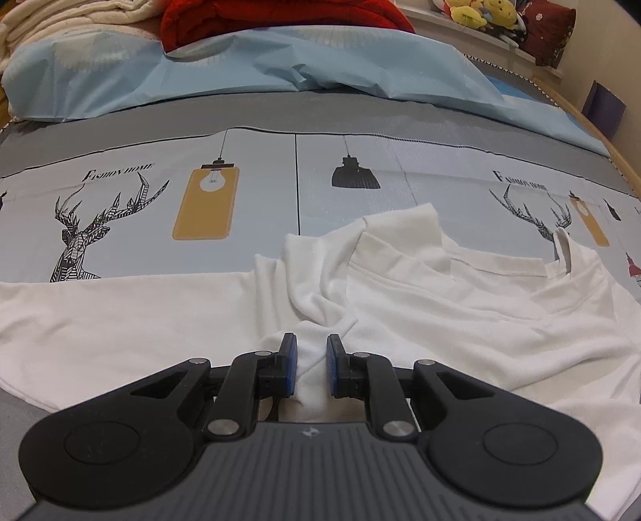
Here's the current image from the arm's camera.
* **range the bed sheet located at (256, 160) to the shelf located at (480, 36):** 117.8 cm
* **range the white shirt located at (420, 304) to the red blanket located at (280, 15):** 57.9 cm
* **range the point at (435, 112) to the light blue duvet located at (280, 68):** 30.2 cm
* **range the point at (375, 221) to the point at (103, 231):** 28.4 cm
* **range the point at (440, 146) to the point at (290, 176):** 24.7 cm
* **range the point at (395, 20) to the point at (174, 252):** 61.9 cm
